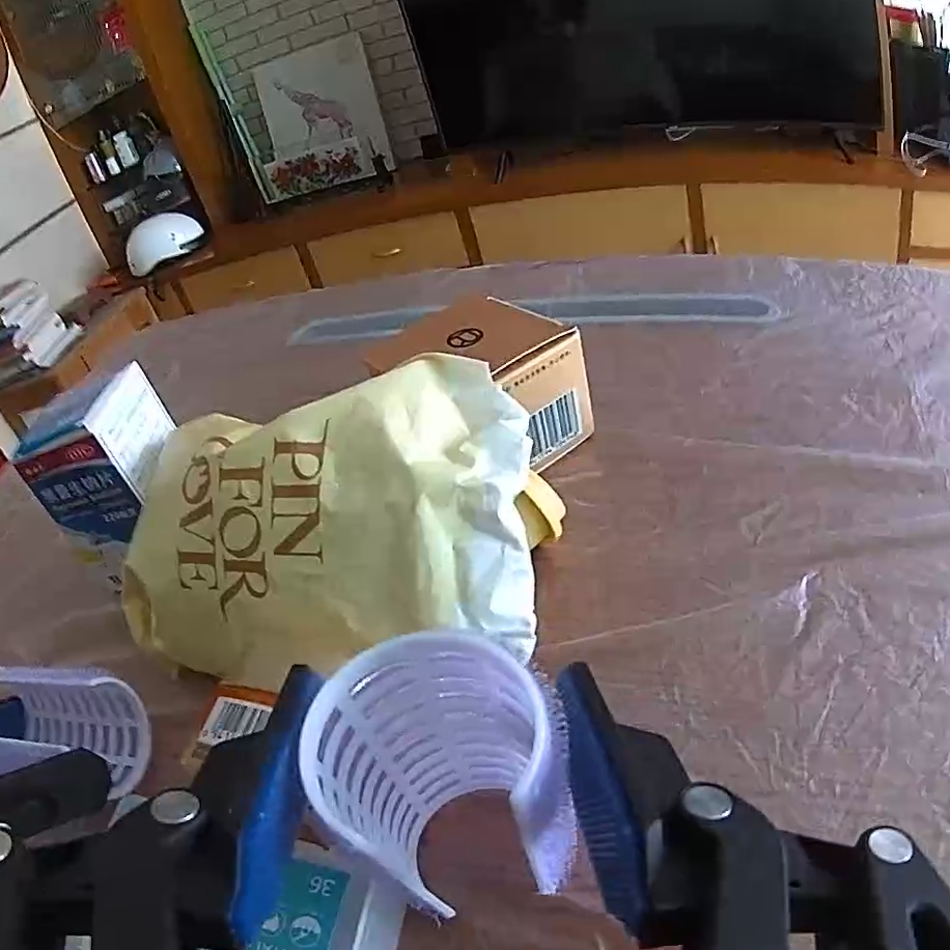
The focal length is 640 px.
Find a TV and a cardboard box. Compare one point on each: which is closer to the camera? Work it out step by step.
TV: at (562, 14), depth ≈ 114.3 cm
Cardboard box: at (533, 356), depth ≈ 19.3 cm
Comparison: 19.3 < 114.3
Closer: cardboard box
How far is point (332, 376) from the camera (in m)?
0.302
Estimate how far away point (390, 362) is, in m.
0.208
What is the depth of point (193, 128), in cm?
160.4
